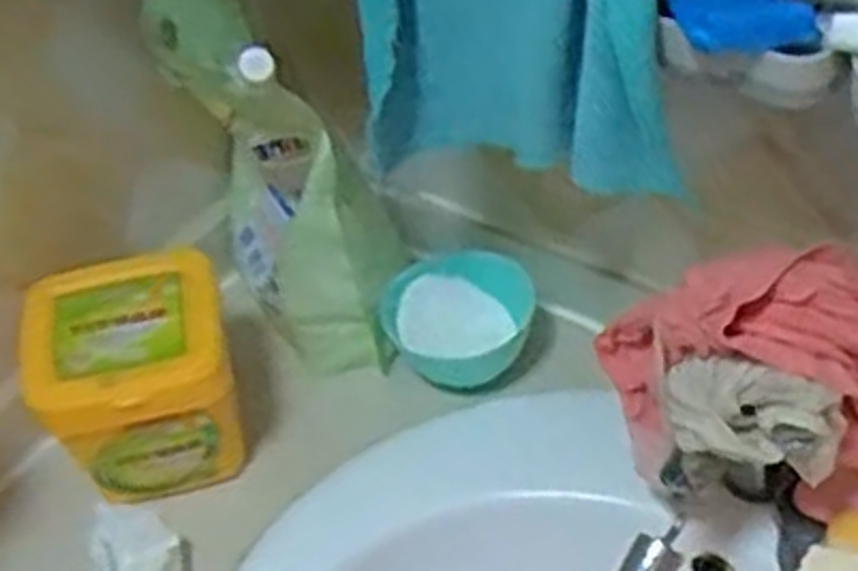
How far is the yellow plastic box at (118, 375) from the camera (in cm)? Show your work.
Opposite edges: (108, 261), (154, 503)
True size: about 15.8 cm
Size in pixels = sqrt((154 - 108)^2 + (503 - 261)^2) = 246 px
Focal length: about 1320 px
Distance from the camera = focal length * true size / size in pixels = 1320 * 15.8 / 246 = 84.8 cm
